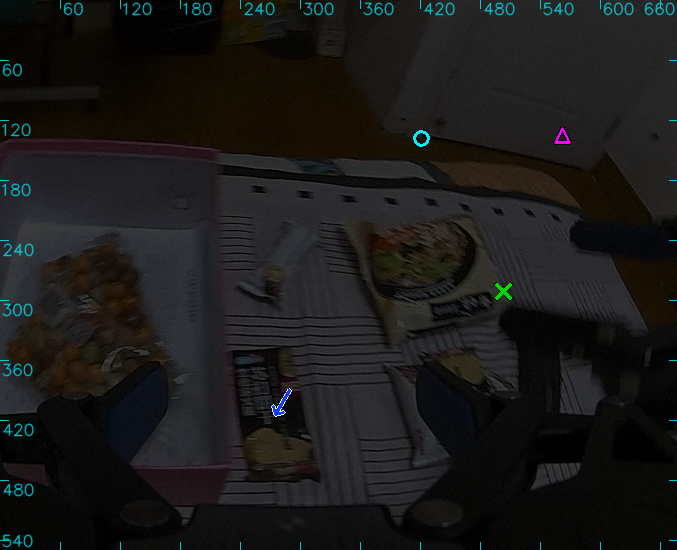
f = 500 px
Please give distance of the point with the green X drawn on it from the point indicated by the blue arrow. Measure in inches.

10.8 inches

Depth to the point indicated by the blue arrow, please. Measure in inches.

15.2 inches

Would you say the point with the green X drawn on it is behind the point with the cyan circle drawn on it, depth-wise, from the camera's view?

no

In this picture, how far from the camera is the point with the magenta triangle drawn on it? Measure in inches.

66.4 inches

